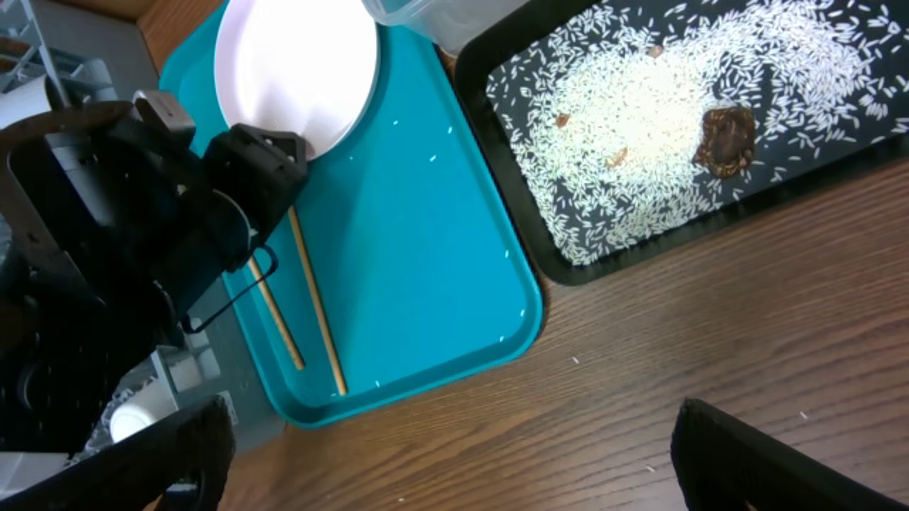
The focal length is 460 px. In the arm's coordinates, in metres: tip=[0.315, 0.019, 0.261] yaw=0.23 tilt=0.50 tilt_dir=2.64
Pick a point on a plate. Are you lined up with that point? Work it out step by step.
Plate: at (298, 44)
Going straight down, the gripper lands at: (589, 267)
Offset right in the picture ≈ -0.264 m
Offset up in the picture ≈ 0.192 m
Picture right, in the arm's axes = (cos(yaw), sin(yaw)) = (cos(0.23), sin(0.23)) = (0.974, 0.228)
Picture up, in the arm's axes = (-sin(yaw), cos(yaw)) = (-0.228, 0.974)
Move = offset right · picture right + offset up · picture up = -0.264 · (0.974, 0.228) + 0.192 · (-0.228, 0.974) = (-0.301, 0.127) m
Goal = tip + move = (0.315, 0.019) + (-0.301, 0.127) = (0.014, 0.146) m
Length of the move = √((-0.301)² + 0.127²) = 0.327 m
Lined up (within 0.02 m)? 0.327 ≥ 0.02, so no
